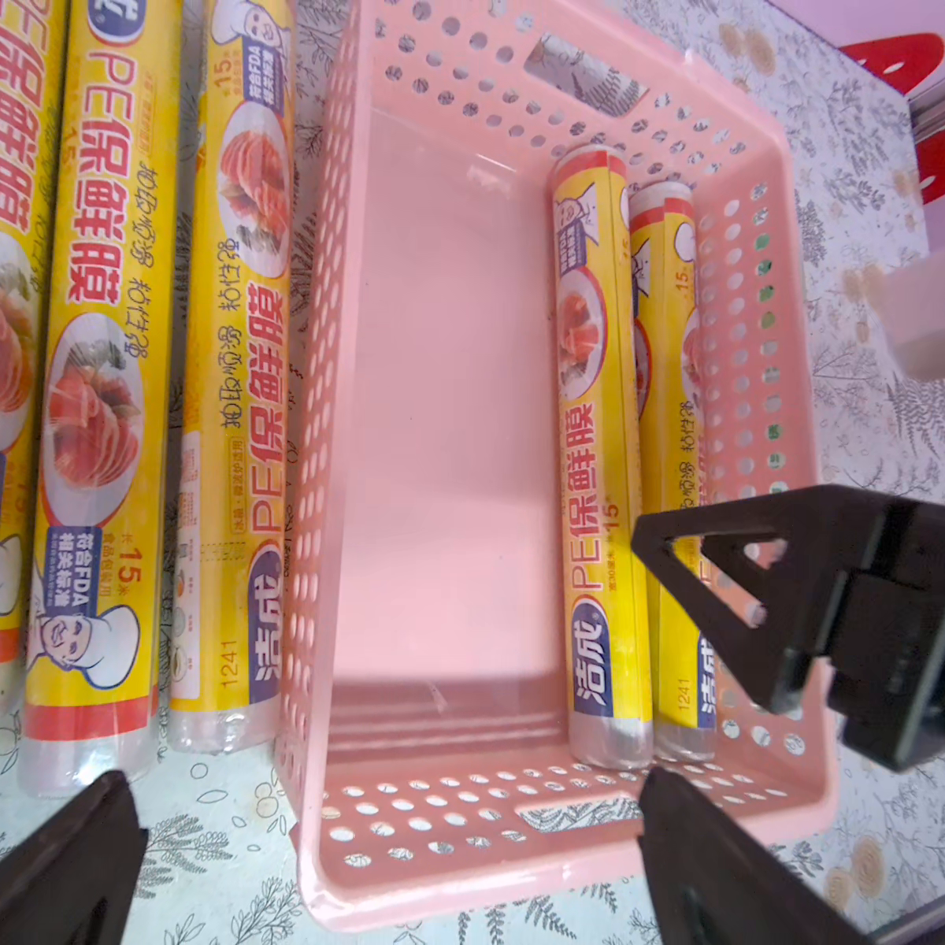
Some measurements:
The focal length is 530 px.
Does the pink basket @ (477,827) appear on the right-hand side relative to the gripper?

Yes.

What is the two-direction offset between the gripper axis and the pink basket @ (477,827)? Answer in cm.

Right 2.8 cm and down 9.7 cm.

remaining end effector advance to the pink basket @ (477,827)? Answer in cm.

Around 5.5 cm.

